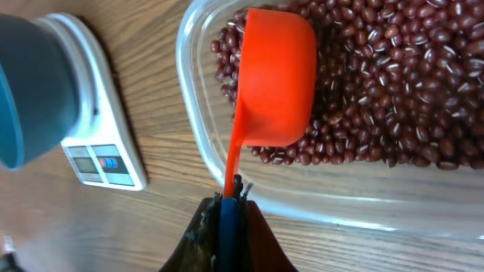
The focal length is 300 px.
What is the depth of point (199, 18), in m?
0.148
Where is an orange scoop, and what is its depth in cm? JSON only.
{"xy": [278, 60], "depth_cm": 11.6}
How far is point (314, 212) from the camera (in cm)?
22.2
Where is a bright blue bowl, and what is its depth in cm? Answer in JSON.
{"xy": [13, 69], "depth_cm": 25.0}
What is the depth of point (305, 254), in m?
0.238
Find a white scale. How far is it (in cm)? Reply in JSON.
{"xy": [98, 145], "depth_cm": 35.5}
